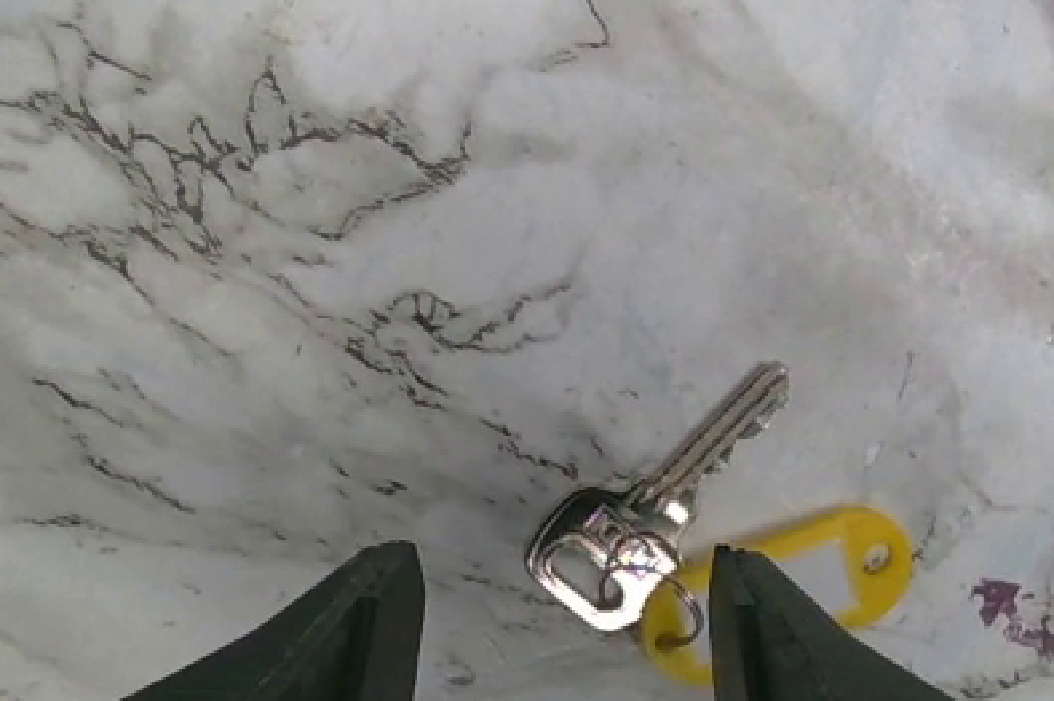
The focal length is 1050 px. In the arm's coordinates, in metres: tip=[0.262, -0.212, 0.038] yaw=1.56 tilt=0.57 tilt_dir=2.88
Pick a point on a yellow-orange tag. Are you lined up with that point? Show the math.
Yellow-orange tag: pixel (873, 547)
Where the gripper would land: (546, 509)
Error right in the image ≈ 0.057 m
Error up in the image ≈ -0.010 m
Image right, in the arm's axes = (cos(yaw), sin(yaw)) = (cos(1.56), sin(1.56)) = (0.011, 1.000)
Image up, in the arm's axes = (-sin(yaw), cos(yaw)) = (-1.000, 0.011)
Move = error right · image right + error up · image up = 0.057 · (0.011, 1.000) + (-0.010) · (-1.000, 0.011) = (0.011, 0.057) m
New position = tip + move = (0.262, -0.212) + (0.011, 0.057) = (0.273, -0.155) m
Distance to move = √(0.011² + 0.057²) = 0.058 m
Lined up (within 0.02 m)? 0.058 ≥ 0.02, so no
